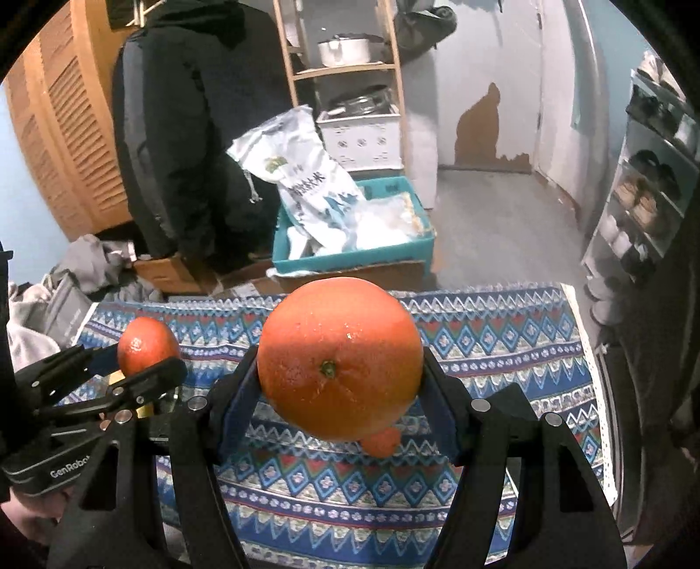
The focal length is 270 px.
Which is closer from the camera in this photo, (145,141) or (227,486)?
(227,486)

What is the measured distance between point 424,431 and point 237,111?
72.1cm

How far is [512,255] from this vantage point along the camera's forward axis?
0.938m

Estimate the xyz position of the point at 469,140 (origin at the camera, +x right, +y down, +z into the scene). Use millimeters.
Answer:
(779, -848, 1307)

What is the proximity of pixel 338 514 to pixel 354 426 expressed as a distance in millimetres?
264

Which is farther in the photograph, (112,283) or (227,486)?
(112,283)

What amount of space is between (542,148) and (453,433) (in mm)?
1887

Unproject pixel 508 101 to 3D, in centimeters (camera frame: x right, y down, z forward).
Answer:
(97.6, -104.7, 105.7)

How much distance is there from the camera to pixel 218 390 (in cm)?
8.0

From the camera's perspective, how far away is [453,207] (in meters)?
1.202

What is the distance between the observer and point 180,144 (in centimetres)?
47.8

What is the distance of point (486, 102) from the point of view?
1.100 metres

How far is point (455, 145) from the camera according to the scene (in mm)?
1352

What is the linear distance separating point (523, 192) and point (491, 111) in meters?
0.508

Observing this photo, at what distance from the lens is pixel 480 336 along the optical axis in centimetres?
35.7

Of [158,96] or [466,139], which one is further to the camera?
[466,139]

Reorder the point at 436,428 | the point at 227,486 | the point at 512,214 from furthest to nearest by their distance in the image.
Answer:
the point at 512,214 > the point at 227,486 > the point at 436,428

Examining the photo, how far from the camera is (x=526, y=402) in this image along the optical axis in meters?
0.270

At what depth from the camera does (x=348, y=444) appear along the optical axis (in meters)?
0.298

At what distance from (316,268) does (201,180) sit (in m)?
0.360

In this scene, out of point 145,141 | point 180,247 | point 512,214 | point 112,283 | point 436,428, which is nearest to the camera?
point 436,428

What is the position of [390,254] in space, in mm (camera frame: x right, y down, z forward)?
(107, -59, 550)

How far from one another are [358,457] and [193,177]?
0.645 m
